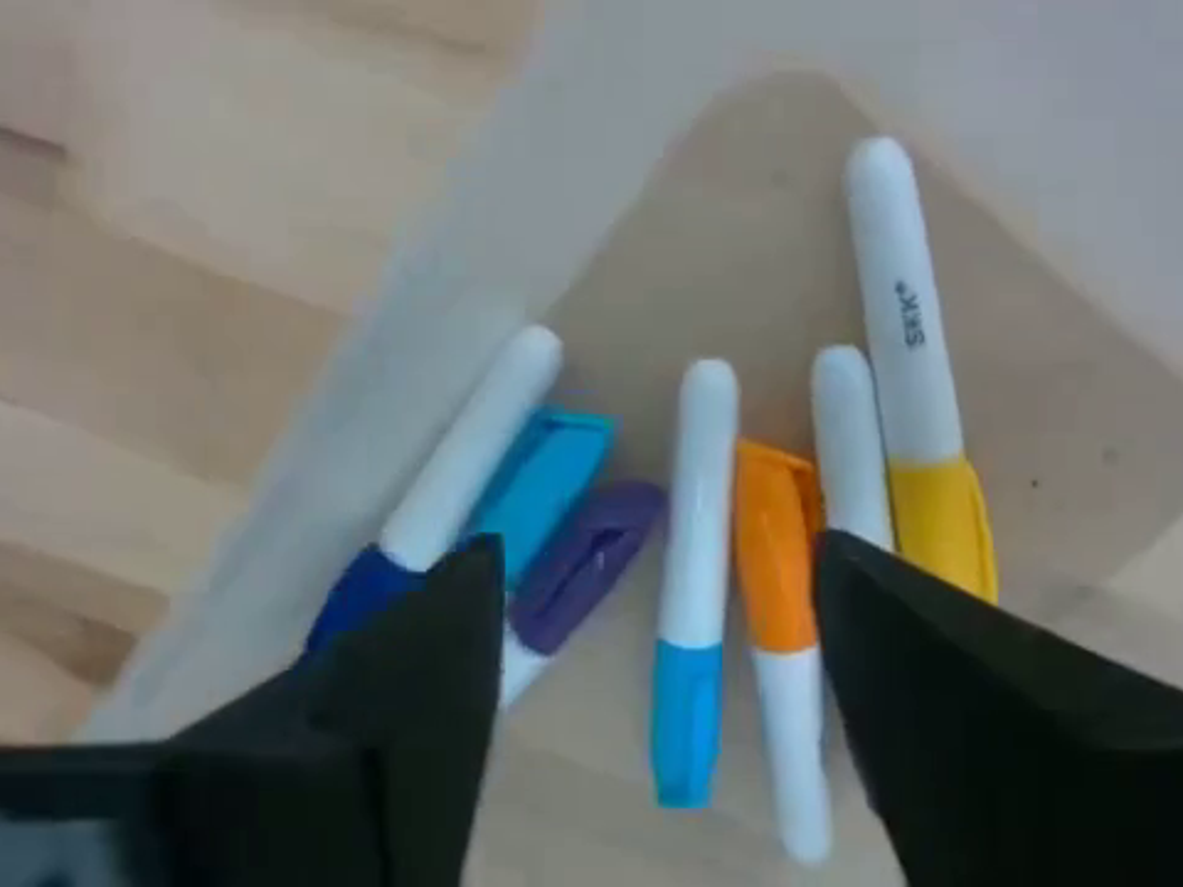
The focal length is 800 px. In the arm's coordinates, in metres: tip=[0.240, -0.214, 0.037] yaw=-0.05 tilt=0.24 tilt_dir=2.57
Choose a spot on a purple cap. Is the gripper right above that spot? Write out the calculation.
Purple cap: at (600, 538)
Going straight down, the gripper lands at: (696, 504)
Offset right in the picture ~ -0.016 m
Offset up in the picture ~ -0.007 m
Picture right, in the arm's axes = (cos(yaw), sin(yaw)) = (cos(-0.05), sin(-0.05)) = (0.999, -0.050)
Picture up, in the arm's axes = (-sin(yaw), cos(yaw)) = (0.050, 0.999)
Move = offset right * picture right + offset up * picture up = -0.016 * (0.999, -0.050) + (-0.007) * (0.050, 0.999) = (-0.016, -0.006) m
Goal = tip + move = (0.240, -0.214) + (-0.016, -0.006) = (0.224, -0.220) m
Distance to move = sqrt((-0.016)**2 + (-0.006)**2) = 0.017 m
Lined up (within 0.02 m)? 0.017 < 0.02, so yes
